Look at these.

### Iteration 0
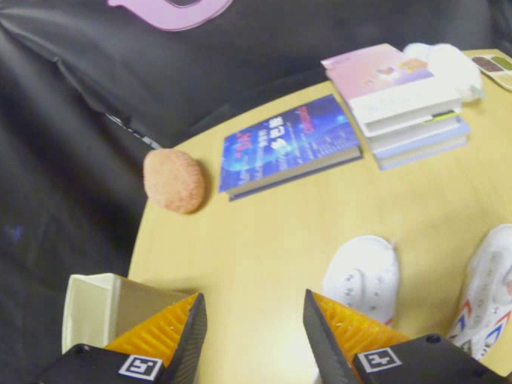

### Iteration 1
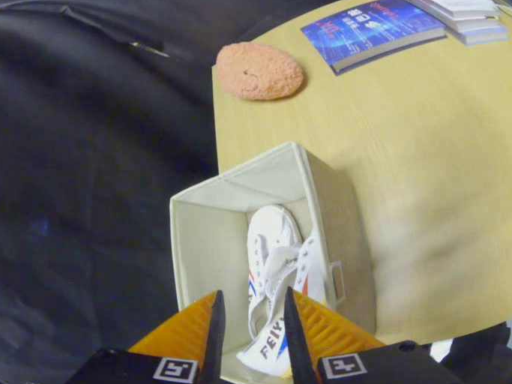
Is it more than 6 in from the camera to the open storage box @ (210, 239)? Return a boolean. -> true
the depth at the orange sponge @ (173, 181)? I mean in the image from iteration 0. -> It's 18.9 in away.
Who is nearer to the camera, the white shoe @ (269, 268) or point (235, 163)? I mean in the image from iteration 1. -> The nearer one is the white shoe @ (269, 268).
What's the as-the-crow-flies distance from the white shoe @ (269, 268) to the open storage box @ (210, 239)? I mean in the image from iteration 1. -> My estimate is 3.8 in.
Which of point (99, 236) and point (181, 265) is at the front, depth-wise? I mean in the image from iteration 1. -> I'd say point (181, 265).
